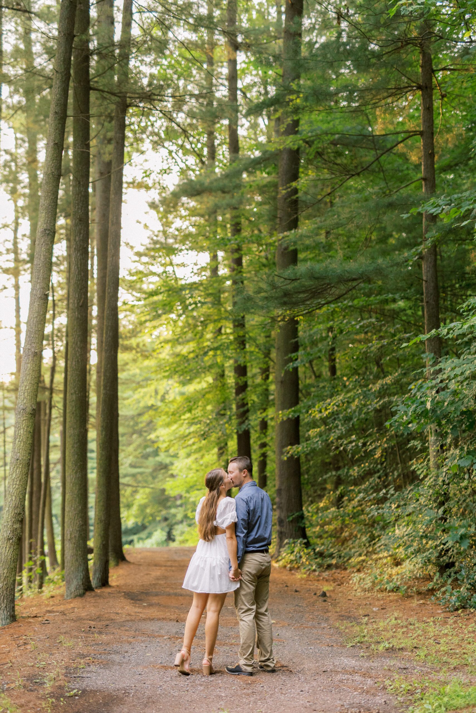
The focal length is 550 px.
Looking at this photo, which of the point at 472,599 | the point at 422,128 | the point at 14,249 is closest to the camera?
the point at 472,599

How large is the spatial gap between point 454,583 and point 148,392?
1877 centimetres

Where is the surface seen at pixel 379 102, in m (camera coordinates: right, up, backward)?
(2.30, 4.12, -8.95)

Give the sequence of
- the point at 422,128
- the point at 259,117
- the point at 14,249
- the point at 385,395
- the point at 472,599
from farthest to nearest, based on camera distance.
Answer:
the point at 14,249
the point at 259,117
the point at 385,395
the point at 422,128
the point at 472,599

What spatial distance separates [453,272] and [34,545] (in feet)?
44.2

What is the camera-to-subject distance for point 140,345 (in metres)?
18.8

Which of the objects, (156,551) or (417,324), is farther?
(156,551)

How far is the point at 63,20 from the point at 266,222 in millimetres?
6399

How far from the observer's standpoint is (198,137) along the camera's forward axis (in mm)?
10188

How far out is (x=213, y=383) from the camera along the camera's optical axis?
1712 cm

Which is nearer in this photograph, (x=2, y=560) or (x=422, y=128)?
(x=2, y=560)

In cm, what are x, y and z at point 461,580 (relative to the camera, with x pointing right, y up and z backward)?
(275, -275, -681)

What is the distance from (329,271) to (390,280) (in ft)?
2.92

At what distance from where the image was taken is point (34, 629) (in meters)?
5.89

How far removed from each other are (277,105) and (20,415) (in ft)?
23.8

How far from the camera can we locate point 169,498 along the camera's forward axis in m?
32.8

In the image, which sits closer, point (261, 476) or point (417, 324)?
point (417, 324)

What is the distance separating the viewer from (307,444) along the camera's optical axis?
35.5ft

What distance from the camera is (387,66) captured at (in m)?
8.15

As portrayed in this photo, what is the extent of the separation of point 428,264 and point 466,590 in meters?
4.43

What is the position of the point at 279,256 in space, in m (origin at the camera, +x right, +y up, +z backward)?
(0.90, 2.19, -12.10)

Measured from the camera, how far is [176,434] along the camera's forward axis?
20.5m

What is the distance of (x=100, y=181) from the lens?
41.3 feet
